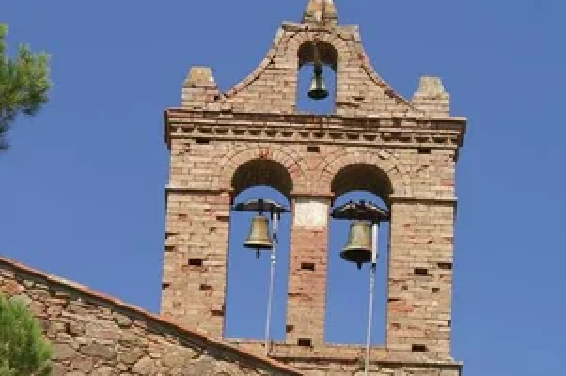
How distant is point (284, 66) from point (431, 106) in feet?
5.54

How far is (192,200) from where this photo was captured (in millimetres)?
22834

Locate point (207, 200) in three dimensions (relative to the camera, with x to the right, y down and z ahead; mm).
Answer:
(-779, 126, 22832)

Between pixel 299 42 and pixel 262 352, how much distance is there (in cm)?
390

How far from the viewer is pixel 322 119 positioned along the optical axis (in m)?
23.1

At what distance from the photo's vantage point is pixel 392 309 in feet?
72.5

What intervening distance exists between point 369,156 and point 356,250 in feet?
3.72

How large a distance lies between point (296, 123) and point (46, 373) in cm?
1126

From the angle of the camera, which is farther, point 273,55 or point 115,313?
point 273,55

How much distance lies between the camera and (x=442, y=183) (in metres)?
22.8

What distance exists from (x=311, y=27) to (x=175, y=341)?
28.9 ft

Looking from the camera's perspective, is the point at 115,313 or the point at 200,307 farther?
the point at 200,307

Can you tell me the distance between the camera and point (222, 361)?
15755 mm

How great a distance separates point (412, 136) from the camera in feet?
75.6

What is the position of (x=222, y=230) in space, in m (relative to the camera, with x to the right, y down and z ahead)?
(-0.62, 0.43, 22.67)

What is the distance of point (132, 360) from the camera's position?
1571 cm

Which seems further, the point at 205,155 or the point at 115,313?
the point at 205,155

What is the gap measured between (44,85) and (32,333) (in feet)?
4.73

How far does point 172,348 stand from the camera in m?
15.8

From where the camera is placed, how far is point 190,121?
2325 centimetres

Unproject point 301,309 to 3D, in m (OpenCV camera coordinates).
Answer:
(0.19, 1.21, 22.08)
